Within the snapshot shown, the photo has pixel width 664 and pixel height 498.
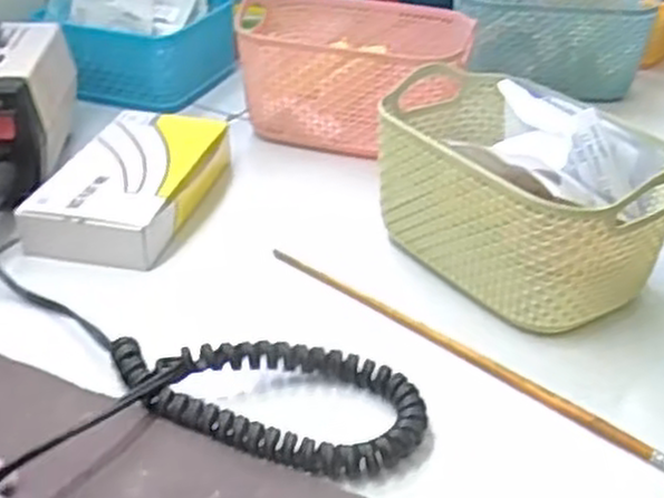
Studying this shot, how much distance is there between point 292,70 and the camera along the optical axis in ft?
1.96

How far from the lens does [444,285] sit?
470mm

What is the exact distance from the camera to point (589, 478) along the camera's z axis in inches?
14.29

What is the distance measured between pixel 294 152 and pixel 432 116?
12.5cm

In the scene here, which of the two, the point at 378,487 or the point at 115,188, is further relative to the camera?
the point at 115,188

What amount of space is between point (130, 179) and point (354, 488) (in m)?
0.25

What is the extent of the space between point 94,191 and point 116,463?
0.19 m

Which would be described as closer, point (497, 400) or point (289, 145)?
point (497, 400)

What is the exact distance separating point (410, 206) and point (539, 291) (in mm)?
93

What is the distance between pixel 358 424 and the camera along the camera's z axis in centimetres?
37.0

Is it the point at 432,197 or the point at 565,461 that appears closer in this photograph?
the point at 565,461

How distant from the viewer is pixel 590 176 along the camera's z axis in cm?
45.6

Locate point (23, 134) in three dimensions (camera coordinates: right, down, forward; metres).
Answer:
(-0.184, -0.068, 0.507)

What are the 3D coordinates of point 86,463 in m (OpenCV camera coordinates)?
(-0.103, 0.090, 0.356)

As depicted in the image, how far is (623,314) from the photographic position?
461mm

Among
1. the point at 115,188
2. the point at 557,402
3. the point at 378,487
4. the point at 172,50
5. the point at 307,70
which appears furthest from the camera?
the point at 172,50

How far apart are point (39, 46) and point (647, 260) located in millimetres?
400

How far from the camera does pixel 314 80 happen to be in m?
0.59

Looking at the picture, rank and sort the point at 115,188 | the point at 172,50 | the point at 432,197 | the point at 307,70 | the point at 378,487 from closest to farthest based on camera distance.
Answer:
the point at 378,487 → the point at 432,197 → the point at 115,188 → the point at 307,70 → the point at 172,50

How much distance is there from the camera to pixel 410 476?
35.8cm

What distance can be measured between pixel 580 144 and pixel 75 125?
0.37m

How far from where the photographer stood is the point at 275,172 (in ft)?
1.93

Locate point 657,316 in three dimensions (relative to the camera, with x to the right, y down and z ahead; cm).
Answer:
(17.8, 3.7, 45.7)
